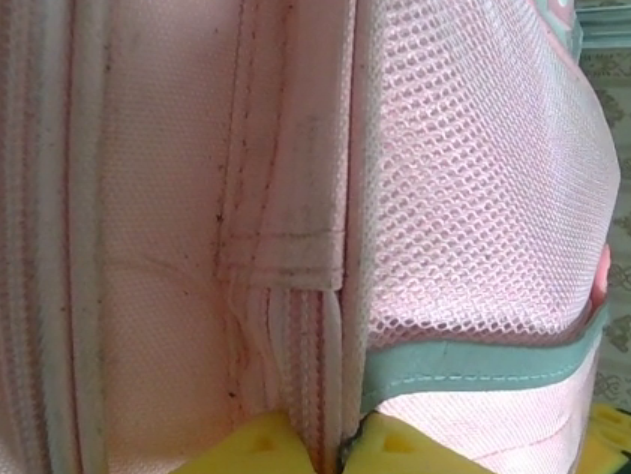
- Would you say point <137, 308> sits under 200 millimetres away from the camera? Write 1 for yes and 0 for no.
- 1
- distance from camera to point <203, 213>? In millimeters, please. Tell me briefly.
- 89 millimetres from the camera.
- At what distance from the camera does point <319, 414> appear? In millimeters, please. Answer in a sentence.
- Its depth is about 77 millimetres.
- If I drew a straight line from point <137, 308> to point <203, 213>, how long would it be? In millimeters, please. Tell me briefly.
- 17 millimetres
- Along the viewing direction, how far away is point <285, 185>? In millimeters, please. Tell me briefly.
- Roughly 78 millimetres.
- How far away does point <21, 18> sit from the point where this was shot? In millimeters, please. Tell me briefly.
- Somewhere near 69 millimetres.
